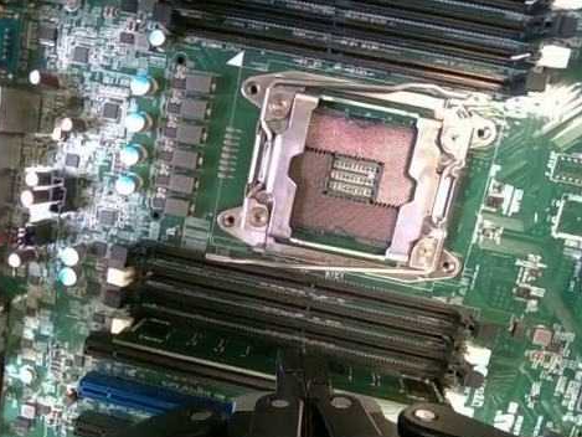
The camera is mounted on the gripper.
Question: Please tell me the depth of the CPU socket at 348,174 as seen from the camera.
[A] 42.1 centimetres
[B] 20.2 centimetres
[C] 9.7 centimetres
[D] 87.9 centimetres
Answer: B

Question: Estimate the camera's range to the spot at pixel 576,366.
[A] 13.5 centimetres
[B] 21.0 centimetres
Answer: B

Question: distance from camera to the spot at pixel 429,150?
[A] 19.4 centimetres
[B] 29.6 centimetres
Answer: A

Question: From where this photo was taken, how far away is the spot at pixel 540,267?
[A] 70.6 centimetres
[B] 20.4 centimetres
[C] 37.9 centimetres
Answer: B

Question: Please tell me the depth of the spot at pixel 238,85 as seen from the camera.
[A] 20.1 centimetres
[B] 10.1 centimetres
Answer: A

